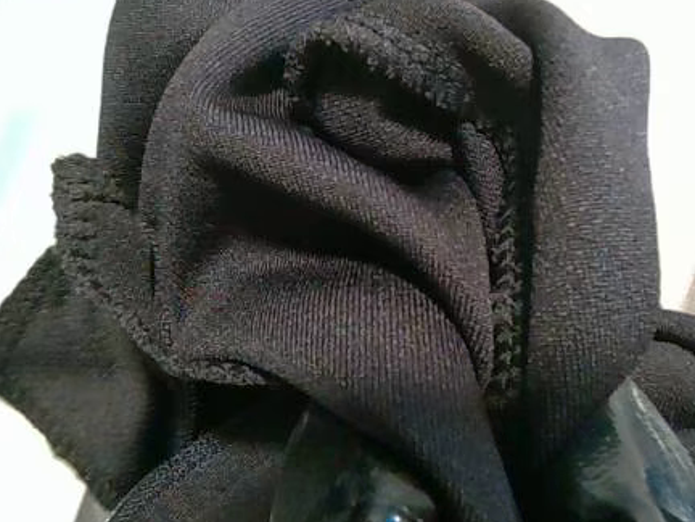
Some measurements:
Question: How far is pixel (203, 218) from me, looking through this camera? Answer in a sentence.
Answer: Pixel (203, 218) appears at a camera distance of 7.9 cm.

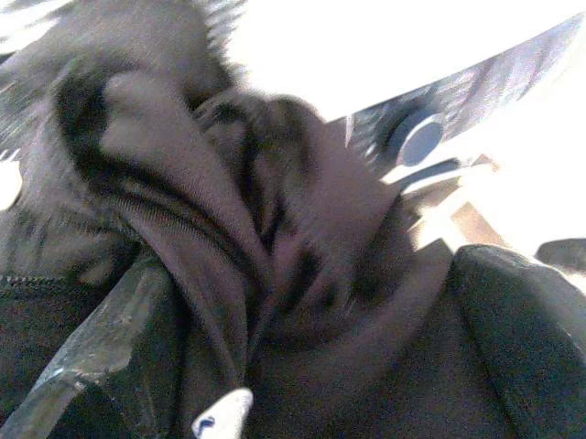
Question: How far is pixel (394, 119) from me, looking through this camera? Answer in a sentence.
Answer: Pixel (394, 119) appears at a camera distance of 27.8 cm.

